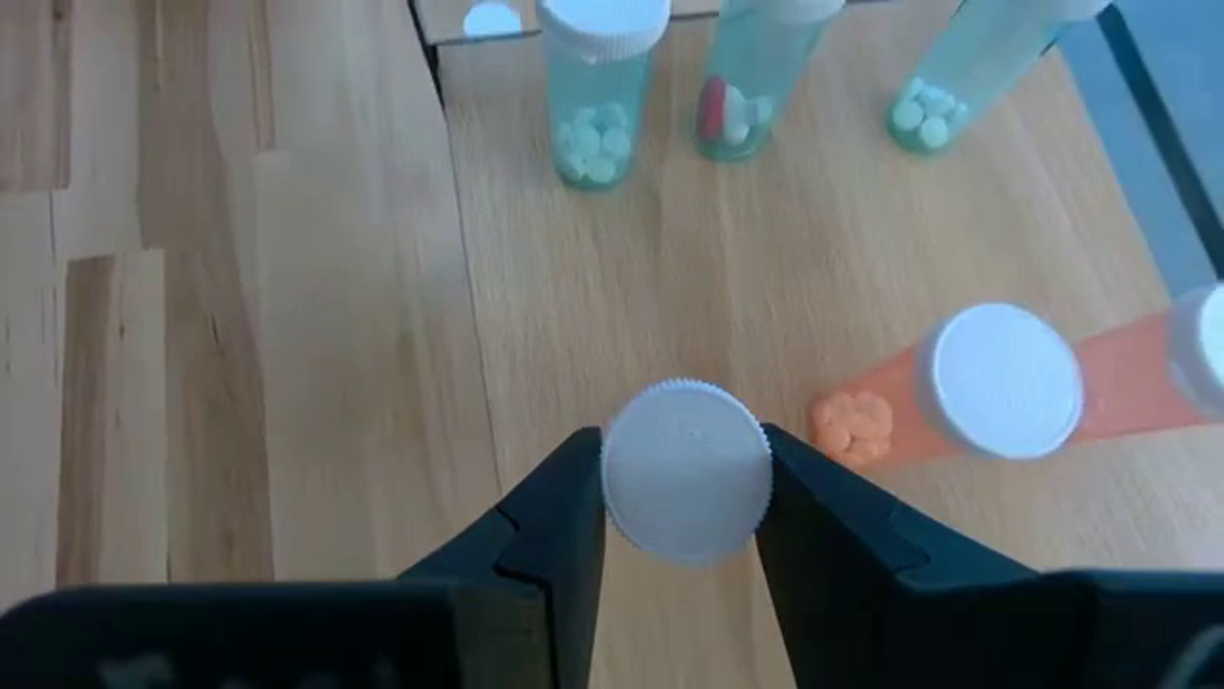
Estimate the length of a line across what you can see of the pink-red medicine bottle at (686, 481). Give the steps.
True span ≈ 2.7 cm
Endpoints: (686, 379), (686, 563)
Span in pixels = 563 - 379 = 184 px
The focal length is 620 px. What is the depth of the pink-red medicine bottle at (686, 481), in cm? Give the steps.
Distance from the camera = focal length × true span / span in pixels = 620 × 2.7 / 184 = 9.1 cm
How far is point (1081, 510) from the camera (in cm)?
16.0
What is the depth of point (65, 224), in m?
0.30
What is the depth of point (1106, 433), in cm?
13.9
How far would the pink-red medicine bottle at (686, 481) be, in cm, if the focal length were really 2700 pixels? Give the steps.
Distance from the camera = focal length × true span / span in pixels = 2700 × 2.7 / 184 = 39.6 cm
